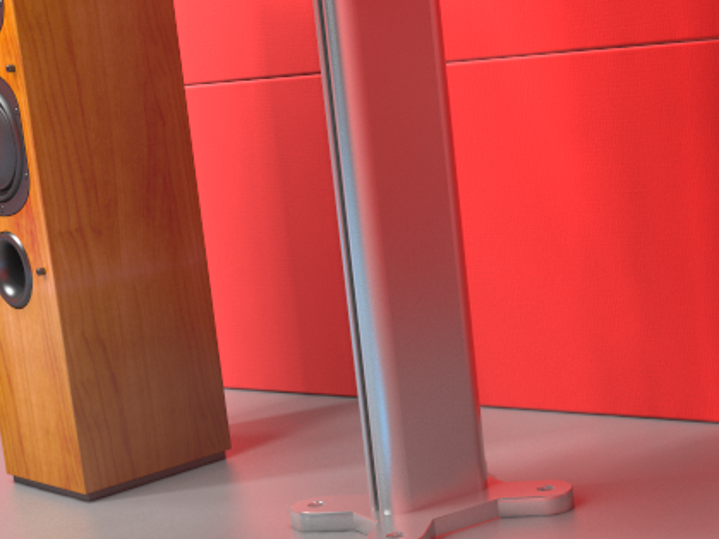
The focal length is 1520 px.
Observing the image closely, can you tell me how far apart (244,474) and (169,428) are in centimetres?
12

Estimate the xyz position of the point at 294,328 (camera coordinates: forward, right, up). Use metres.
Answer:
(2.42, -0.10, -0.09)

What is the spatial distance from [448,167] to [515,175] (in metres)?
0.45

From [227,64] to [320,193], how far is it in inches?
10.2

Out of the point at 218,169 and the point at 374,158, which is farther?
the point at 218,169

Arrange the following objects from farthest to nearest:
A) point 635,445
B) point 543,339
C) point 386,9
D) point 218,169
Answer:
point 218,169 → point 543,339 → point 635,445 → point 386,9

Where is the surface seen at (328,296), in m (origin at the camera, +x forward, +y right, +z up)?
(2.36, -0.05, -0.04)

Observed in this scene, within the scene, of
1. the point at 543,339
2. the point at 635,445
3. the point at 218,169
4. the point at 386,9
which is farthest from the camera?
the point at 218,169

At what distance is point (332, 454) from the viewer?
205 centimetres

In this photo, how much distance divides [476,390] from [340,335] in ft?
2.17

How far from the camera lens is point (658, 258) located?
1990 mm

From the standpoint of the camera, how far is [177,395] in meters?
2.04

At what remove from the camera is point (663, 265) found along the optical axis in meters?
1.99

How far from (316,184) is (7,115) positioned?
1.86 feet

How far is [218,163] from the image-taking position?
2.46 meters

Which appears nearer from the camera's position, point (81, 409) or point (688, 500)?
point (688, 500)

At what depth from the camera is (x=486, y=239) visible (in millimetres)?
2158

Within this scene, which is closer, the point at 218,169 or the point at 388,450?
the point at 388,450

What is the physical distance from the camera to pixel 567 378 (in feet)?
6.93

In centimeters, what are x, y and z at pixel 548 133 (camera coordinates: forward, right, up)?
(206, 26, 19)

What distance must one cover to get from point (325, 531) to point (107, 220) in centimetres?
51

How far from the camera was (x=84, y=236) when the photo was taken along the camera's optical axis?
6.36 feet

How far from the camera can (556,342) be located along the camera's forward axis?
6.94ft
